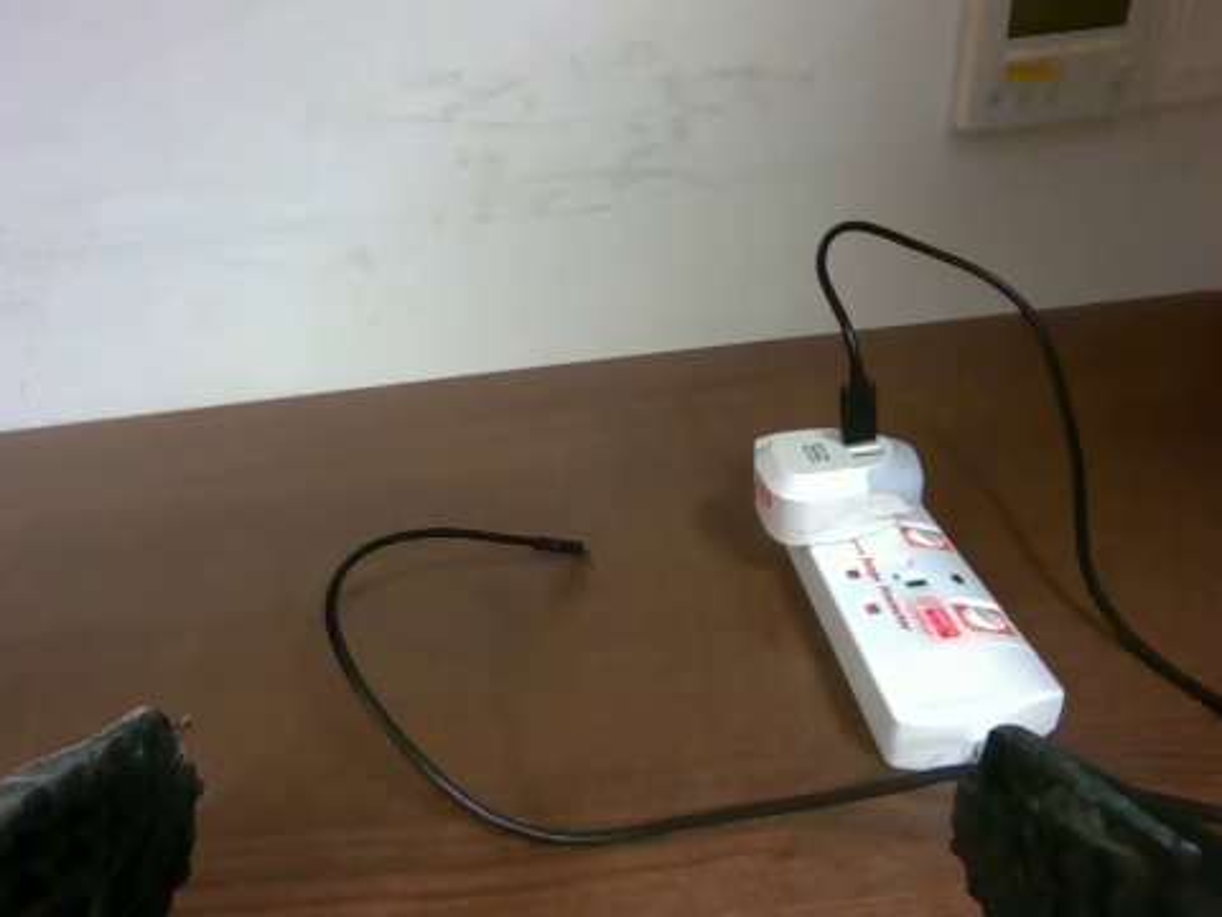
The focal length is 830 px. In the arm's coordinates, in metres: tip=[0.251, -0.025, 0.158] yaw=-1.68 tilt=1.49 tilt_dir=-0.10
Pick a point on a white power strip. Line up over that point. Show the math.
White power strip: pixel (950, 676)
Going straight down, the gripper lands: below the image
Offset right in the image ≈ 0.115 m
Offset up in the image ≈ 0.152 m
Image right, in the arm's axes = (cos(yaw), sin(yaw)) = (cos(-1.68), sin(-1.68)) = (-0.109, -0.994)
Image up, in the arm's axes = (-sin(yaw), cos(yaw)) = (0.994, -0.109)
Move = offset right * image right + offset up * image up = 0.115 * (-0.109, -0.994) + 0.152 * (0.994, -0.109) = (0.139, -0.131) m
Target = tip + move = (0.251, -0.025) + (0.139, -0.131) = (0.390, -0.156) m
Distance to move = sqrt(0.139^2 + (-0.131)^2) = 0.191 m
Lined up before moving (within 0.02 m)? 0.191 >= 0.02, so no
